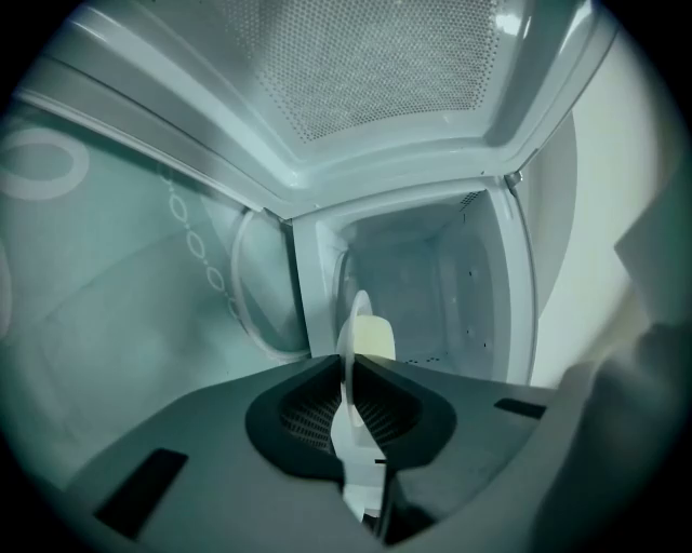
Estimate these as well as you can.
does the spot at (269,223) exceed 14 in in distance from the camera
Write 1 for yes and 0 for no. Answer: 0
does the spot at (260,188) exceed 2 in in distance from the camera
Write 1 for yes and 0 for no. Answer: 1
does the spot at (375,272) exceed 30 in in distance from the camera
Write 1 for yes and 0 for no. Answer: 0
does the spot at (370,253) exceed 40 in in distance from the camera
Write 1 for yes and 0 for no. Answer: 0
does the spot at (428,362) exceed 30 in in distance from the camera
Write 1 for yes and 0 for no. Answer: 0
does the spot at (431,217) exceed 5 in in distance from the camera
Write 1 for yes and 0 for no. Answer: 1
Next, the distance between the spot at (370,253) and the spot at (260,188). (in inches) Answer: 12.3
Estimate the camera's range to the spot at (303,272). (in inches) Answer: 6.8
